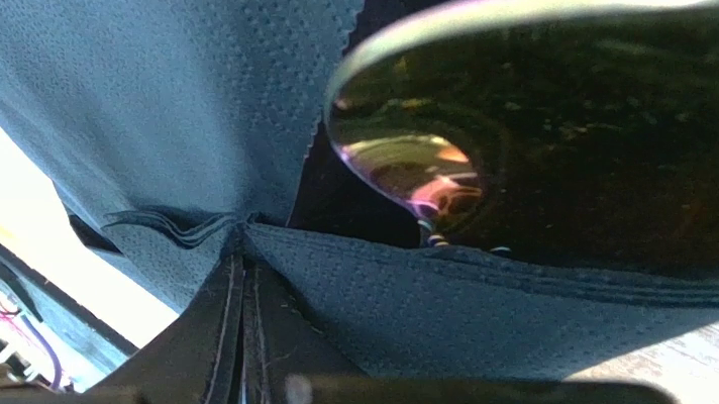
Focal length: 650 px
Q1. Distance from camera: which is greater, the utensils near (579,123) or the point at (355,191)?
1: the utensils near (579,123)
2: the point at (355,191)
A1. 2

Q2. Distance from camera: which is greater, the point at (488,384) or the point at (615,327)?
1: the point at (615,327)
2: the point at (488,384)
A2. 1

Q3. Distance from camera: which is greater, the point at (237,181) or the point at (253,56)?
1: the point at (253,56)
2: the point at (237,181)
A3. 2

